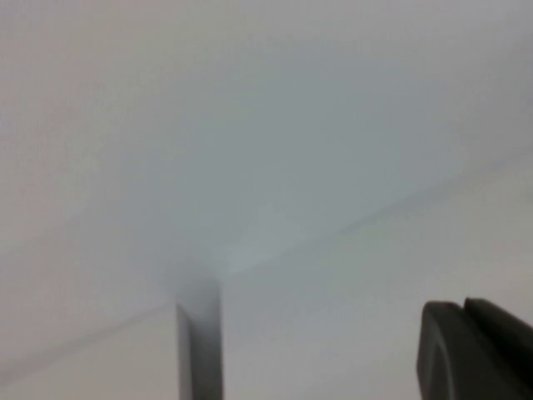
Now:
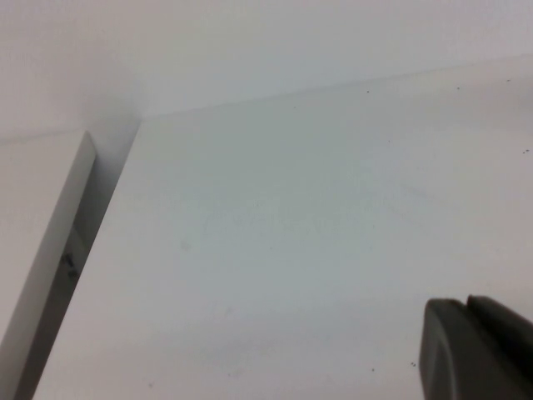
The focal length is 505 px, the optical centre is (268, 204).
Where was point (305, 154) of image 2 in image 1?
[386, 290]
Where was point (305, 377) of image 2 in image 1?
out of view
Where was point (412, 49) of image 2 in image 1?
[448, 166]
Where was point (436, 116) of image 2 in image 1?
[489, 227]
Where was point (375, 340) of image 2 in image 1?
out of view
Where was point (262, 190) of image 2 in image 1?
[362, 336]
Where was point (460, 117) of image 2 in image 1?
[510, 224]
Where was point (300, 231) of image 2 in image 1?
[407, 373]
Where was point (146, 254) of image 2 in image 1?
out of view
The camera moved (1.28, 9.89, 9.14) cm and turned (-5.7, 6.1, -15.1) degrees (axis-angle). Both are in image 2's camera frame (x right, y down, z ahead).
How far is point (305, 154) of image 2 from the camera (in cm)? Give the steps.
Match in image 1: (386, 290)
Lens distortion: small
Without the rotation = (386, 290) rotated by (5.7, -6.1, 15.1) degrees = (311, 258)
Parallax in y = 258 - 154 = 104 px
Pixels from centre = 258 - 204 = 54 px
Depth = (focal length * move down - pixels from centre * move ahead) / parallax = (505 * 9.89 - 54 * 9.14) / 104 = (4994.45 - 493.56) / 104 = 4500.89 / 104 = 43.3 cm
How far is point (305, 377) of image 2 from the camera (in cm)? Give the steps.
Match in image 1: out of view, so can't triangulate
Depth: about 26.6 cm
